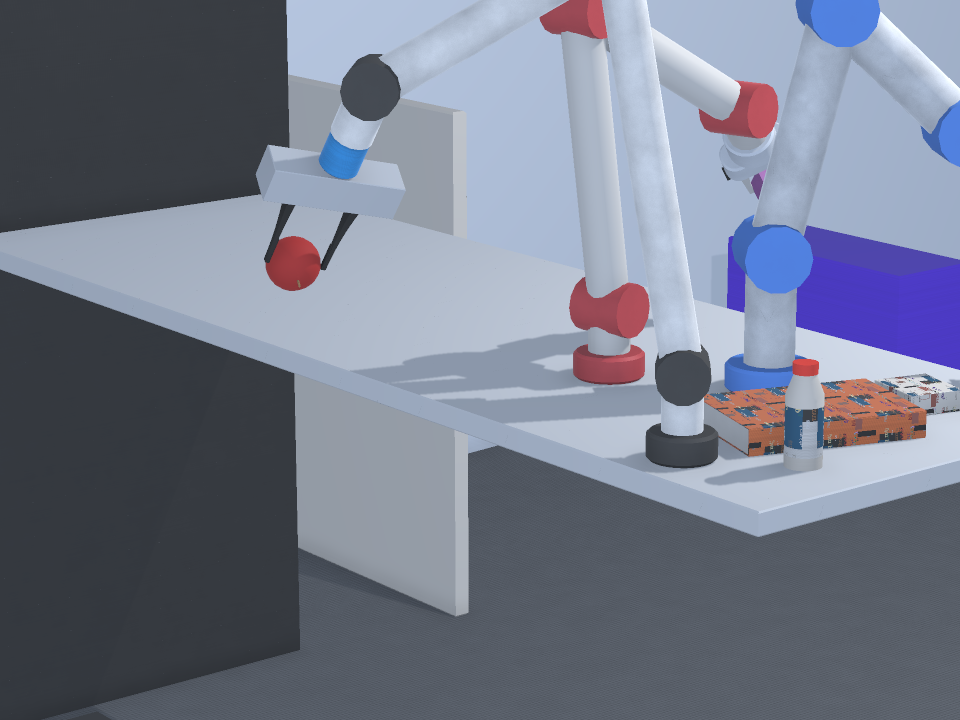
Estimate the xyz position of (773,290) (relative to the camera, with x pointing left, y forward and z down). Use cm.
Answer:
(-36.8, 344.9, -8.7)

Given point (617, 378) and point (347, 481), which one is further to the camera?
point (347, 481)

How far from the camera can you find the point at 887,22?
11.181 ft

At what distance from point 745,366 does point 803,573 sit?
200.0cm

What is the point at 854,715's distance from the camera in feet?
15.47

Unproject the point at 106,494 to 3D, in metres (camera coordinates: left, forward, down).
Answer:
(0.638, 4.701, 0.230)

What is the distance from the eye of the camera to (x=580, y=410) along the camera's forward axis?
3.43 metres

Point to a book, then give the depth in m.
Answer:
[843,417], 3.274 m

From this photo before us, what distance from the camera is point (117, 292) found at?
13.340 feet

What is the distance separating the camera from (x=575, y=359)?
3.57 meters

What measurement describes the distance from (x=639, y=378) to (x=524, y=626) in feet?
5.43

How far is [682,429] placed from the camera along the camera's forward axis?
3.19m

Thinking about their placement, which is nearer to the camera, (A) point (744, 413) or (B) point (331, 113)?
(A) point (744, 413)

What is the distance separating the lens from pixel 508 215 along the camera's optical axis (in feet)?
20.31

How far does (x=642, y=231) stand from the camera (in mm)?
3148

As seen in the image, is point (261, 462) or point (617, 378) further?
point (261, 462)

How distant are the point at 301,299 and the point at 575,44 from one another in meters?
0.77

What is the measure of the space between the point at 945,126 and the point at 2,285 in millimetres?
1741
